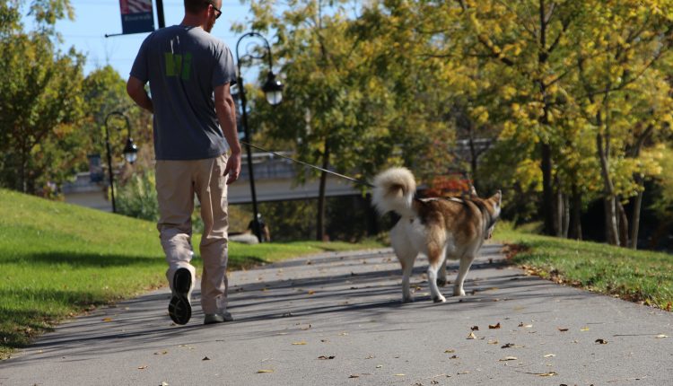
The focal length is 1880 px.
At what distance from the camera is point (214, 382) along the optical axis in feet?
33.7

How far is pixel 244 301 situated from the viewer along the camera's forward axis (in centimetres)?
2053

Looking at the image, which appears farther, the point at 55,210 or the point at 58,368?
the point at 55,210

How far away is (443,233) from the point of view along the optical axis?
17.7 m

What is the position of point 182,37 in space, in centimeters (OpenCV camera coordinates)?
(-112, -113, 1364)

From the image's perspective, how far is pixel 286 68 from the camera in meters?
76.7

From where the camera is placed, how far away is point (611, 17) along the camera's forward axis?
33.9m

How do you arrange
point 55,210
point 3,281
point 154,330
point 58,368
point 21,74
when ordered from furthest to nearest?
point 21,74
point 55,210
point 3,281
point 154,330
point 58,368

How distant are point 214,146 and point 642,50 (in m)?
38.8

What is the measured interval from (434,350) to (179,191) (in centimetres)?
294

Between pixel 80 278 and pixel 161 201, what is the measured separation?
11.5 m

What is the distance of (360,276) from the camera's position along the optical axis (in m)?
27.2

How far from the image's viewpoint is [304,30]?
254ft

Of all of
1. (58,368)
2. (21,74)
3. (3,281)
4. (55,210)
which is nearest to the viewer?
(58,368)

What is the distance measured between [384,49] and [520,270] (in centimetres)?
1672

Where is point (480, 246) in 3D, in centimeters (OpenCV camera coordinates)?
(149, 55, 1943)

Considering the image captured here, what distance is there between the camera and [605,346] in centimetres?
1135

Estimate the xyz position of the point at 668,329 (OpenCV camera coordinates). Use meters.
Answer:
(2.18, 0.90, 12.35)

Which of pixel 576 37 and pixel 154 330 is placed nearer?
pixel 154 330

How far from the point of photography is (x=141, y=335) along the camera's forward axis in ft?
48.4

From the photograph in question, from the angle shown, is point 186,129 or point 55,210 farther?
point 55,210

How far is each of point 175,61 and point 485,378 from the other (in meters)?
4.73

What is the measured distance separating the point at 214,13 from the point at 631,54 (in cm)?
2989
